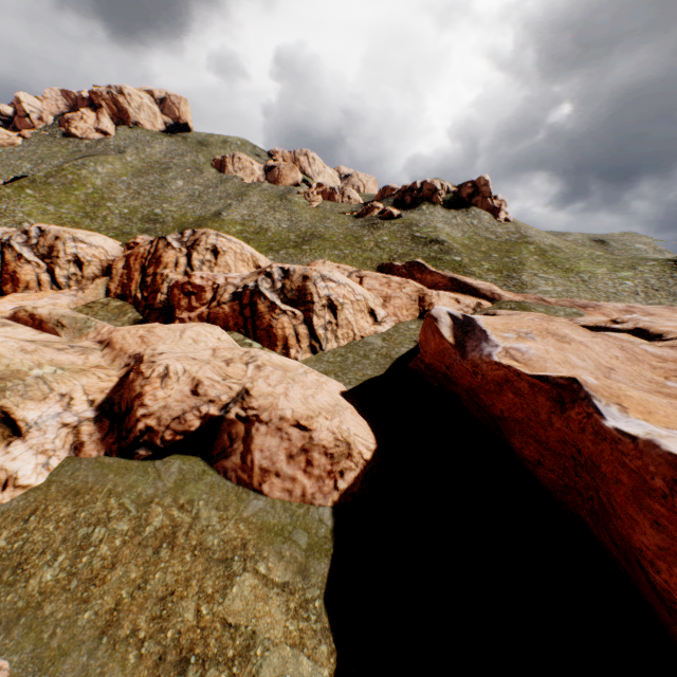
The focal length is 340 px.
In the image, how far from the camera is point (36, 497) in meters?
15.0

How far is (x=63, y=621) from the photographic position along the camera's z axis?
11133mm

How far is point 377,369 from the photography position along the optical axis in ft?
83.3

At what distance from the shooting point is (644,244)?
6881 centimetres

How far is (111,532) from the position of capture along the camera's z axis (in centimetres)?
1380

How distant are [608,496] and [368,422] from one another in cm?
1099

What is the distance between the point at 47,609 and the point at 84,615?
1325 millimetres

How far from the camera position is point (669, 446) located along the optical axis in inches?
320

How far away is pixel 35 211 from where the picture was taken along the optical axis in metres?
55.8

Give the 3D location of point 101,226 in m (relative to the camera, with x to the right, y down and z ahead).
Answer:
(-41.37, -19.44, 58.97)

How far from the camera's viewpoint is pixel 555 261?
160 feet

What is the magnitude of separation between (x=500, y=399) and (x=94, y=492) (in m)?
18.9

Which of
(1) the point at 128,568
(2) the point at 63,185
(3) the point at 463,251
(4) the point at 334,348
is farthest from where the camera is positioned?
(2) the point at 63,185

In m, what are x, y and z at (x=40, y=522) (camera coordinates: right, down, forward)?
(-12.38, 7.63, 14.07)

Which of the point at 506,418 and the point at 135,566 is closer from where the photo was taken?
the point at 135,566

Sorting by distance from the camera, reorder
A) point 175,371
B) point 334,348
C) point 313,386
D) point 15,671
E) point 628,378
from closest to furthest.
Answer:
1. point 15,671
2. point 628,378
3. point 175,371
4. point 313,386
5. point 334,348

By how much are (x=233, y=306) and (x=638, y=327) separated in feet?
94.5

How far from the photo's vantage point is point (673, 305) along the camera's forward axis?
1415 inches

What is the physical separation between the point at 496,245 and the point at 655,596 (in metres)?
53.5

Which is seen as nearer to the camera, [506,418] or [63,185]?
[506,418]

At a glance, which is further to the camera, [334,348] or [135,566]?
[334,348]

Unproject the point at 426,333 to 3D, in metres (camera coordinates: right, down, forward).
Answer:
(5.62, -0.30, 21.53)

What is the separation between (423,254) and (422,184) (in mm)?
29592
